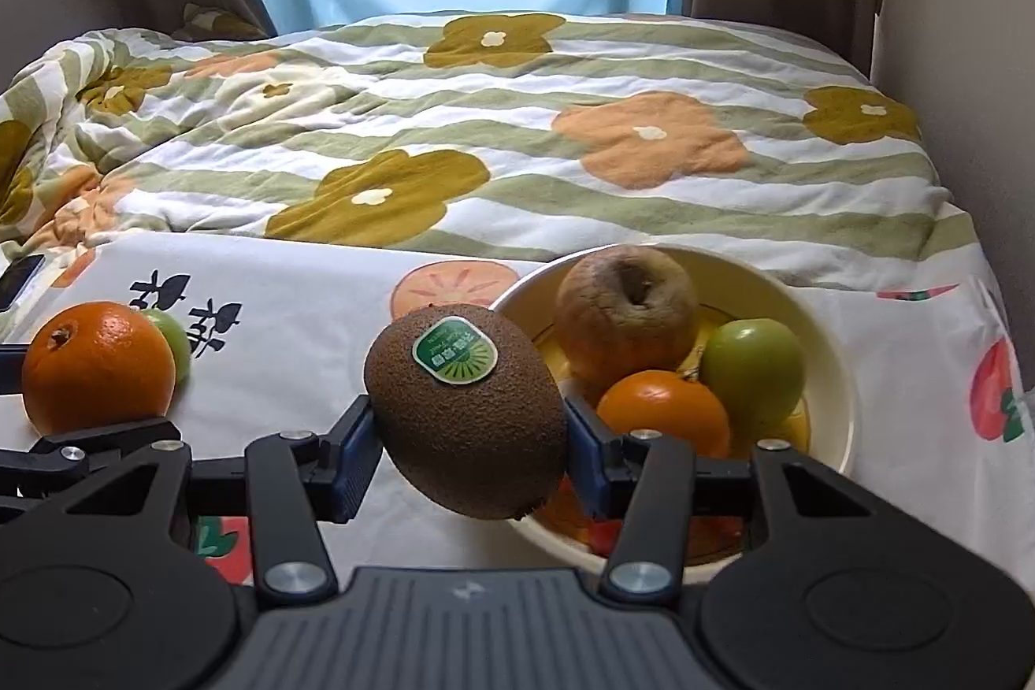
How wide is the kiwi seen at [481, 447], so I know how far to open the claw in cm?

4.0cm.

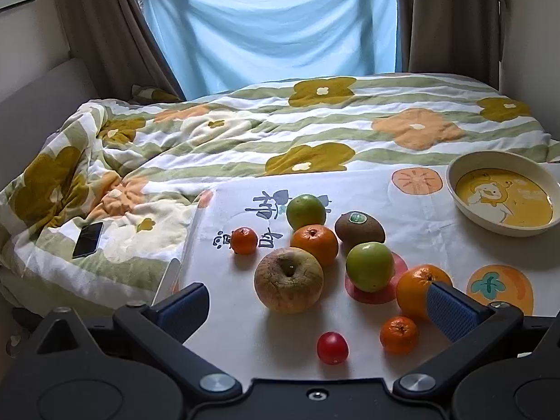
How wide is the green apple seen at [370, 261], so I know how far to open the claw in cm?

5.2cm.

